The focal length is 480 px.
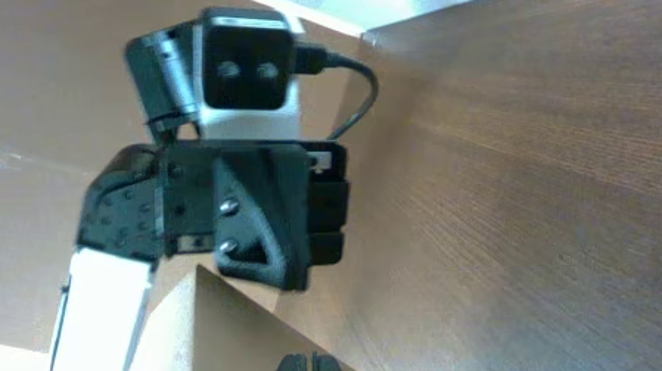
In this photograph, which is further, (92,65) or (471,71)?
(92,65)

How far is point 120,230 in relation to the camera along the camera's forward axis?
311 millimetres

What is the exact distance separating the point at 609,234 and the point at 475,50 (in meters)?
0.266

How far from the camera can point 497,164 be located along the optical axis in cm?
40.2

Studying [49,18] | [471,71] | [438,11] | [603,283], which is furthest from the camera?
[49,18]

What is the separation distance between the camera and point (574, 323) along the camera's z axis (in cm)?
28.7

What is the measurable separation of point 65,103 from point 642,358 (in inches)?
34.21

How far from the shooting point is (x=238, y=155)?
0.227 meters

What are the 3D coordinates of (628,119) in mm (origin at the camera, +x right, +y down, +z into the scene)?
(177, -39, 291)

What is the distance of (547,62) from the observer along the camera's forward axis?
1.243 ft

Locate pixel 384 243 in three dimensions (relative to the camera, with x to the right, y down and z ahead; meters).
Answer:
(0.063, 0.070, 0.573)

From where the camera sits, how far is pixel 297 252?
18.6 centimetres

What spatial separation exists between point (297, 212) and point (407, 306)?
12.20 inches

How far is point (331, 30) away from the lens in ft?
3.149

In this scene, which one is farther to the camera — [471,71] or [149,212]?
[471,71]

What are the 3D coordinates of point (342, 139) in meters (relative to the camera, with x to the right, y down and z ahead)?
(0.020, -0.082, 0.860)

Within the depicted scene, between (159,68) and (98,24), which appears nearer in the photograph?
(159,68)

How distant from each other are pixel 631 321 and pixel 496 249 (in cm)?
12.5

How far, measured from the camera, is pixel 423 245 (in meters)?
0.483

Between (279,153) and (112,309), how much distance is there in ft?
0.656

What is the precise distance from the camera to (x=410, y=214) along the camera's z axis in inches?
20.86

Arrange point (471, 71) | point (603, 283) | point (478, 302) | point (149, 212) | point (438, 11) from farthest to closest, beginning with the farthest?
1. point (438, 11)
2. point (471, 71)
3. point (478, 302)
4. point (149, 212)
5. point (603, 283)

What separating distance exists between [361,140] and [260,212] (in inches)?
22.44
